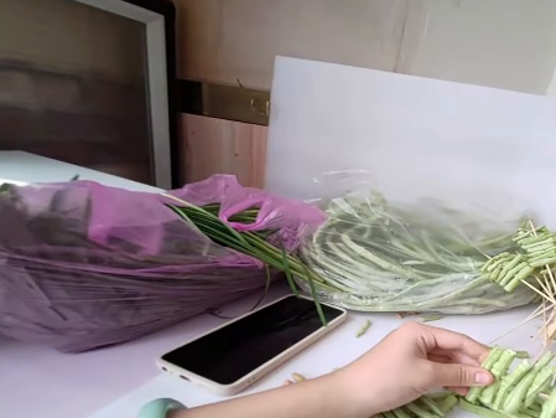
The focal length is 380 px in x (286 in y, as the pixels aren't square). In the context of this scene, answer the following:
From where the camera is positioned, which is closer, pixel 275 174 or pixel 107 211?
pixel 107 211

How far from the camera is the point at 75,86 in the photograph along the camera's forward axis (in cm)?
74.7

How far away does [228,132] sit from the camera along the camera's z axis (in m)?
0.791

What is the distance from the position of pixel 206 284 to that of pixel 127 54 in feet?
1.763

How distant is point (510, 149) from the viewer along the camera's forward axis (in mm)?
508

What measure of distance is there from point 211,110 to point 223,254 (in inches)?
21.09

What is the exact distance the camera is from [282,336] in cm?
53.3

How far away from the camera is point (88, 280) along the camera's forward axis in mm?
347

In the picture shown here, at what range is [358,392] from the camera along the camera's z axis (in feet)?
0.749

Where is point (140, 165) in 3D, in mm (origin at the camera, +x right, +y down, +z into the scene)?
(-212, -92, 820)

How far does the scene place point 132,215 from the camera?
333 mm

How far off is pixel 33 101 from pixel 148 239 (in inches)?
18.23

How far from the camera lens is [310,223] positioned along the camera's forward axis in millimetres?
504

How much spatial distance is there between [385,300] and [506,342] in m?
0.147

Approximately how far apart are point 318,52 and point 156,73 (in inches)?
10.17

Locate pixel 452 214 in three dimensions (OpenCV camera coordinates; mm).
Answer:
(228, 6, 487)

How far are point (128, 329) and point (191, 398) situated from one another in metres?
0.111

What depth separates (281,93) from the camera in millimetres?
694

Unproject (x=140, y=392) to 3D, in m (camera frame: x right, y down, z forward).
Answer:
(-0.095, 0.181, 0.329)
